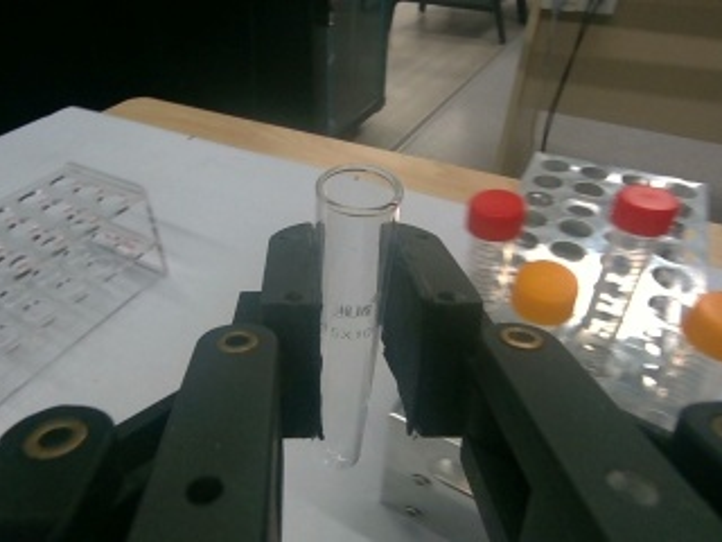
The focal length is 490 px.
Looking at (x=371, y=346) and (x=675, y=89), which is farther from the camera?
(x=675, y=89)

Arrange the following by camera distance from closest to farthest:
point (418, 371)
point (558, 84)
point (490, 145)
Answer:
1. point (418, 371)
2. point (558, 84)
3. point (490, 145)

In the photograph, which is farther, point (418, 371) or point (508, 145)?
point (508, 145)

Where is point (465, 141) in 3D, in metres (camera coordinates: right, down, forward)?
(0.430, -0.538, 2.082)

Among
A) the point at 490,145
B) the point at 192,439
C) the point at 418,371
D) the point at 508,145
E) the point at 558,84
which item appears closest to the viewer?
the point at 192,439

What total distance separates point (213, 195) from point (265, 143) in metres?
0.149

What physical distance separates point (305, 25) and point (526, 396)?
1.552 m

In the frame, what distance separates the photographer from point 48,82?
955mm

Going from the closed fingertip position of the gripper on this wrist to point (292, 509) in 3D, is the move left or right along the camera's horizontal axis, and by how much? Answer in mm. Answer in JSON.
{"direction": "left", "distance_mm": 31}

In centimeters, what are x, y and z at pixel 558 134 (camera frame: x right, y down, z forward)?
(80.5, -56.1, 209.3)

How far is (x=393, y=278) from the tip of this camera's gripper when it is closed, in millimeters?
20

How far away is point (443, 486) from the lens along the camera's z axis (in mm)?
199

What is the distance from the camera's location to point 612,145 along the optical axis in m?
2.059

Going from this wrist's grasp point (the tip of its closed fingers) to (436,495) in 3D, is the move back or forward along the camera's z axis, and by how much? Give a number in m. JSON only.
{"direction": "forward", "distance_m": 0.093}

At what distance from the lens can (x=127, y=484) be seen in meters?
0.059

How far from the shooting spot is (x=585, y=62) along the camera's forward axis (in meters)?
1.339

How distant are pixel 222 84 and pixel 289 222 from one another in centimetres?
119.9

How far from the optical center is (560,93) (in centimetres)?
140.1

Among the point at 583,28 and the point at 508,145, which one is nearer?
the point at 583,28

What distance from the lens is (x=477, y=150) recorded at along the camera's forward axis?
202.5 centimetres

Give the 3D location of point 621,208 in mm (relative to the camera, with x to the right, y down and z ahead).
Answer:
(95, -23, 189)

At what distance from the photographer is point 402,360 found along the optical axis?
0.091 meters

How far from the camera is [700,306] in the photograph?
0.156 meters

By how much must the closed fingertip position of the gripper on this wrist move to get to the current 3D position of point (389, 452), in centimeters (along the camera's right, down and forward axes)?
(1.3, 6.6, 9.0)

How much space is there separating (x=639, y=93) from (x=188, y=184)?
4.284 ft

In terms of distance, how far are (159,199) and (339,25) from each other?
1392 mm

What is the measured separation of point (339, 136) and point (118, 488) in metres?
1.888
